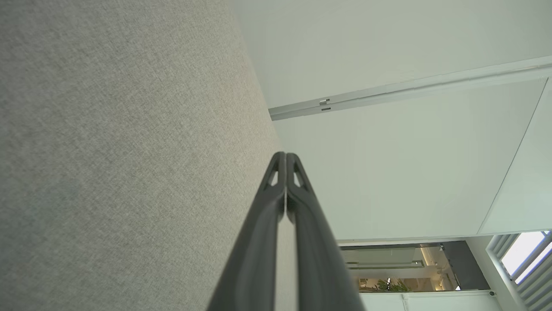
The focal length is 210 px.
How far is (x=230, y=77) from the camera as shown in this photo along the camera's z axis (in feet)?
1.00

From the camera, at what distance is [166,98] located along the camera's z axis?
18.6 centimetres

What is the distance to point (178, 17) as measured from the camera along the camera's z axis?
210mm

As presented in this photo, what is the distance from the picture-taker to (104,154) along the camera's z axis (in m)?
0.13

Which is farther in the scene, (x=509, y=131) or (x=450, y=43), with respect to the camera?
(x=509, y=131)

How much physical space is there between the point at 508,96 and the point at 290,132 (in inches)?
30.50

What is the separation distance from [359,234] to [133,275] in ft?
4.34

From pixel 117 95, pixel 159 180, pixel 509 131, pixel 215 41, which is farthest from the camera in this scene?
pixel 509 131

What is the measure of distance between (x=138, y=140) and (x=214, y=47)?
0.17m

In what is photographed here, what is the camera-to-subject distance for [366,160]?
0.91 meters

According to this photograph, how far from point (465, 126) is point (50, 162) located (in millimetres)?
1059

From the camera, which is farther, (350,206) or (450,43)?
(350,206)

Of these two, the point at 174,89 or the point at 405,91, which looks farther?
the point at 405,91

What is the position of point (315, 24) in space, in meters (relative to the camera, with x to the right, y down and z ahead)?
(0.120, -0.371, 0.629)

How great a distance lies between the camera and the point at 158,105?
0.582 feet

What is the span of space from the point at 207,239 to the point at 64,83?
174 millimetres

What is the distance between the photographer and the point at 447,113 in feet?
2.43

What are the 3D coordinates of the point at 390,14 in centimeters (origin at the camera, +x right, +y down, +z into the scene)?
(33.3, -38.6, 59.3)

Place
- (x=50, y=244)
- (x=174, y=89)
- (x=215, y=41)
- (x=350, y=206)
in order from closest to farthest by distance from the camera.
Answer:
(x=50, y=244) < (x=174, y=89) < (x=215, y=41) < (x=350, y=206)

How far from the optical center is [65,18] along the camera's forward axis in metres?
0.11

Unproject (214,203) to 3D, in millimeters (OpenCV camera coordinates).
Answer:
(-68, 62, 234)

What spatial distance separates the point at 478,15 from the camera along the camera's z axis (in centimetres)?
56.6

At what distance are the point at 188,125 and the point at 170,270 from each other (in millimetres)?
130
